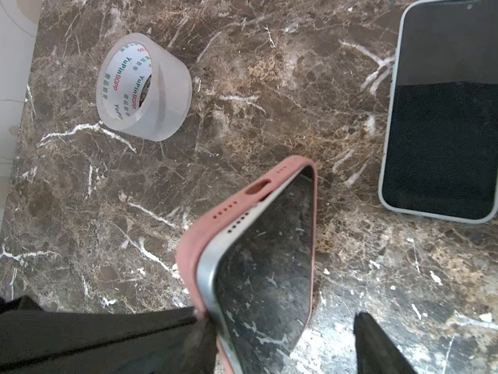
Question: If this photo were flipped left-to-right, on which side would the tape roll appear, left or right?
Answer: Right.

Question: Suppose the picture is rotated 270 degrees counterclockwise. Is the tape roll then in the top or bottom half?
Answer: Top.

